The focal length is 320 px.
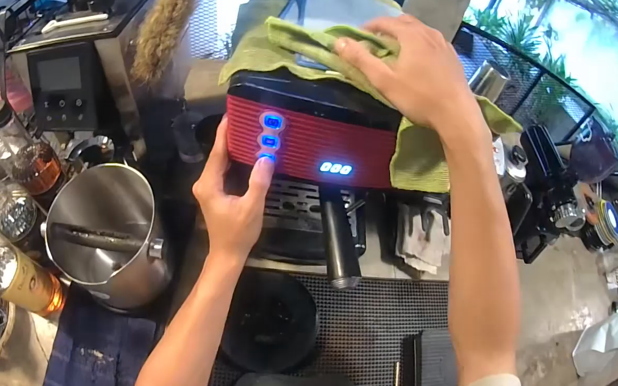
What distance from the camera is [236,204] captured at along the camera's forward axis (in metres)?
0.315

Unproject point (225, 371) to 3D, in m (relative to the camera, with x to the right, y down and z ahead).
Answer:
(-0.109, 0.247, 0.384)

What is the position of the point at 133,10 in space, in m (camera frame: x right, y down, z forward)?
(-0.188, -0.219, 0.286)

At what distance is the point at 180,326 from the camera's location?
1.029 feet

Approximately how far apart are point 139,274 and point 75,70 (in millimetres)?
257

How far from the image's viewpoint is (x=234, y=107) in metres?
0.273

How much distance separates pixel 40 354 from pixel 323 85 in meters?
0.537

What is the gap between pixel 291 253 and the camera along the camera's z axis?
510mm

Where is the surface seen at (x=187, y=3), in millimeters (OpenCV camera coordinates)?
(-101, -178, 242)

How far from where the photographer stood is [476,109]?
0.238m

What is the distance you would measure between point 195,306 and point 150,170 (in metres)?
0.256

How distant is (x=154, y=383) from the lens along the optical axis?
29.0 centimetres

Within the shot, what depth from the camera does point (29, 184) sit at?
0.300 metres

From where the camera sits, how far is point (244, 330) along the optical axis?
1.410 ft

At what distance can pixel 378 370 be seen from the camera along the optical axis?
43.7cm
